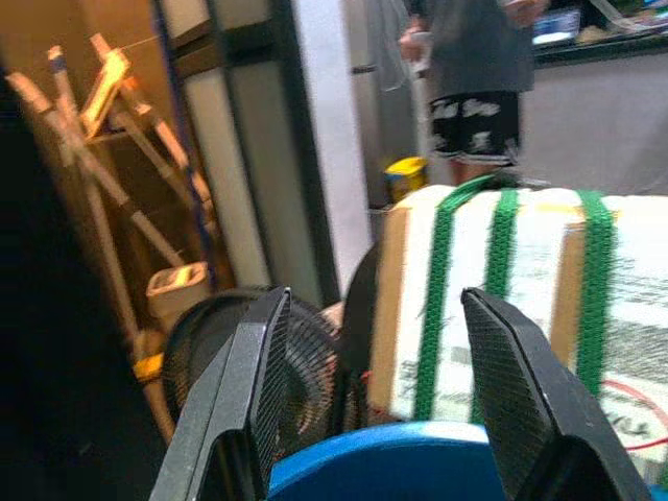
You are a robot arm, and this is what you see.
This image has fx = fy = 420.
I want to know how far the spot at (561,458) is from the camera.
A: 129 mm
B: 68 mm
B
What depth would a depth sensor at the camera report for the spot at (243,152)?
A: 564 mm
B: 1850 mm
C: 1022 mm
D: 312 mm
C
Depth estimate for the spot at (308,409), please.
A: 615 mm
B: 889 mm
A
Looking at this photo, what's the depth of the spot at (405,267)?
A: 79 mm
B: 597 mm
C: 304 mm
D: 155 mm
C
